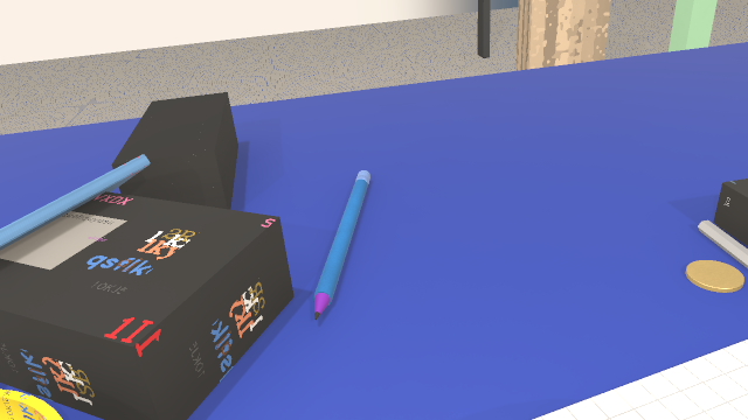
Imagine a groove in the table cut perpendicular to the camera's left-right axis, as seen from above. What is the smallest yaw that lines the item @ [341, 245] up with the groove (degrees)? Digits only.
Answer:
10
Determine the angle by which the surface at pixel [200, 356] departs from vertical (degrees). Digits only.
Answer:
0
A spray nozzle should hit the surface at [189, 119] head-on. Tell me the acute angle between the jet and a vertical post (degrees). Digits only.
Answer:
0
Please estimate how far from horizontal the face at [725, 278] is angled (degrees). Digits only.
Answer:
0
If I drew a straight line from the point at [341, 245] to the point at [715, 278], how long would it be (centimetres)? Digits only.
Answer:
14.6
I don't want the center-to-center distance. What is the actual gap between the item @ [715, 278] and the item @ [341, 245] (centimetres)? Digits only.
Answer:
13.4
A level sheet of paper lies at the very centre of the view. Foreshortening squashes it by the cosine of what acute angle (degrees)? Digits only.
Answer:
62
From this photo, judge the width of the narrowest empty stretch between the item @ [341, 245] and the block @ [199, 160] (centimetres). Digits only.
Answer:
6.1
